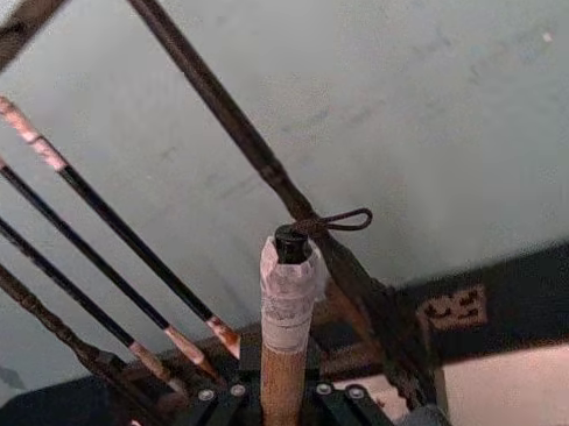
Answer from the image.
1. Is the brush shaft @ x=283, y=384 nearer the camera than the surface at x=47, y=65, or is it the reverse?
brush shaft @ x=283, y=384
2. Depth to the surface at x=155, y=373, please. In inches, please. Number only.
14.0
3. Let me know whether the surface at x=195, y=370 is farther from the camera than 30 inches.
No
4. Of the surface at x=409, y=8 and the surface at x=392, y=120, which one is farther from the camera?
surface at x=392, y=120
5. For this image, is the surface at x=220, y=18 less than 9 inches away from the camera?
No
6. Work out how far the surface at x=89, y=215 is from the camera's viewpoint. In inches, please. Number only.
18.5
